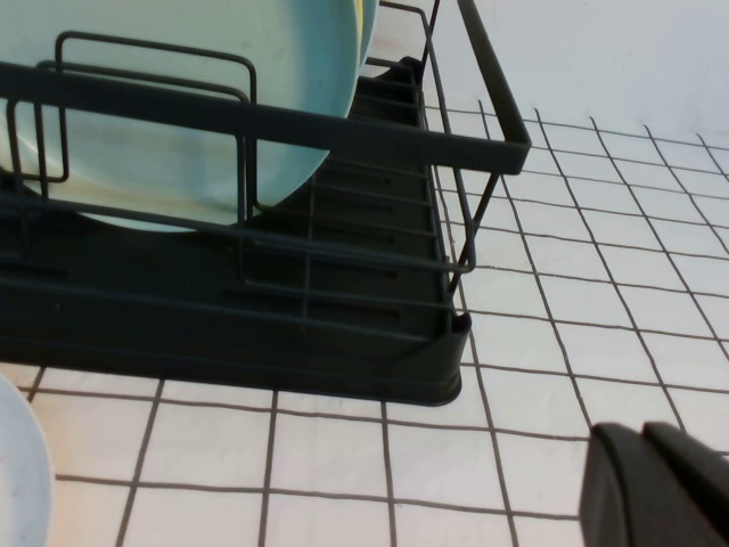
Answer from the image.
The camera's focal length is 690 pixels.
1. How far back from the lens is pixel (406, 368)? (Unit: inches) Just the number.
12.2
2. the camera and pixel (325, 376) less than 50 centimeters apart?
yes
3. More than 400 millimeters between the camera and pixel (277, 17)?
no
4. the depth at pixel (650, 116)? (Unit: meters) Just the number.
0.597
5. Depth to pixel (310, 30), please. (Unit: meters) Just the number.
0.294
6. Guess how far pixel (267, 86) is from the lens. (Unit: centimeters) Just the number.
30.7
